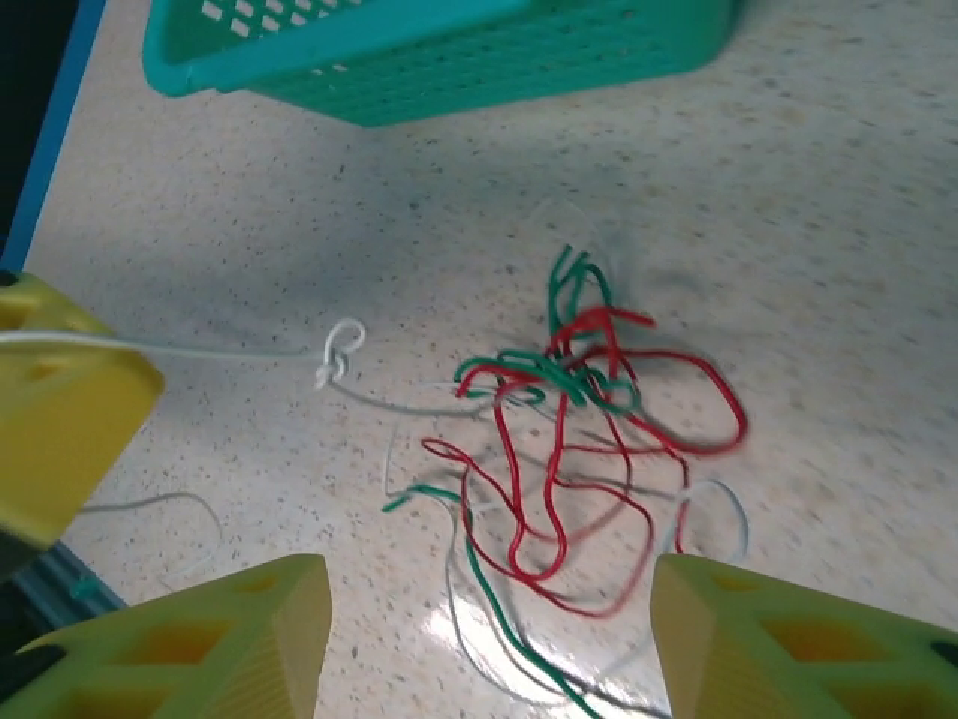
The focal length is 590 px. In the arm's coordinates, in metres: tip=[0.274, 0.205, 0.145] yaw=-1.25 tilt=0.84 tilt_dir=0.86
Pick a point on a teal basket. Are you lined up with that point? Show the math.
Teal basket: pixel (421, 78)
Spot straight below the gripper: (682, 539)
Gap right in the image ≈ -0.078 m
Gap up in the image ≈ 0.186 m
Image right, in the arm's axes = (cos(yaw), sin(yaw)) = (cos(-1.25), sin(-1.25)) = (0.315, -0.949)
Image up, in the arm's axes = (-sin(yaw), cos(yaw)) = (0.949, 0.315)
Move = gap right × image right + gap up × image up = -0.078 × (0.315, -0.949) + 0.186 × (0.949, 0.315) = (0.152, 0.133) m
Goal = tip + move = (0.274, 0.205) + (0.152, 0.133) = (0.426, 0.338) m
Distance to move = √(0.152² + 0.133²) = 0.202 m
Lined up (within 0.02 m)? 0.202 ≥ 0.02, so no
